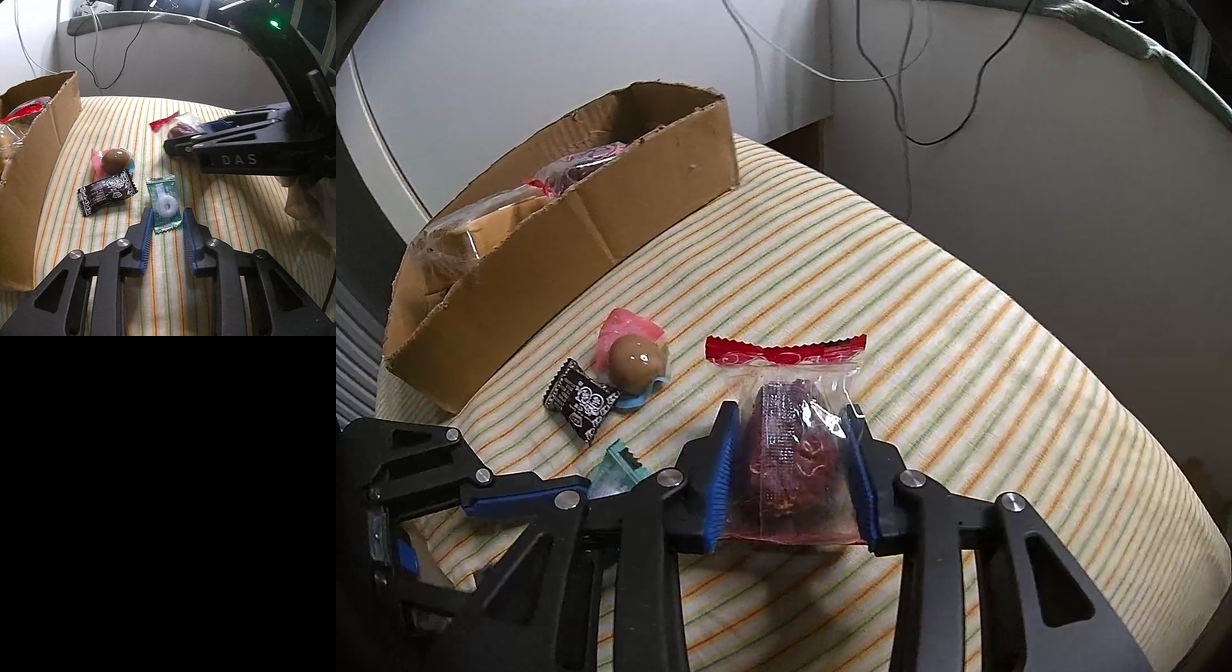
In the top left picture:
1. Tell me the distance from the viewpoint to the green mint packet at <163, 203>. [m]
0.123 metres
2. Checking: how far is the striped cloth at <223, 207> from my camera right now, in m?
0.140 metres
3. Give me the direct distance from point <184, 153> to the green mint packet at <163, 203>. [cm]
4.9 centimetres
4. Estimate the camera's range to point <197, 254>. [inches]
2.9 inches
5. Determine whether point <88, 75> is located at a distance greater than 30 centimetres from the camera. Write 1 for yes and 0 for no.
1
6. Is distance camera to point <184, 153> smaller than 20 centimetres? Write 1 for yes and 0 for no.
1
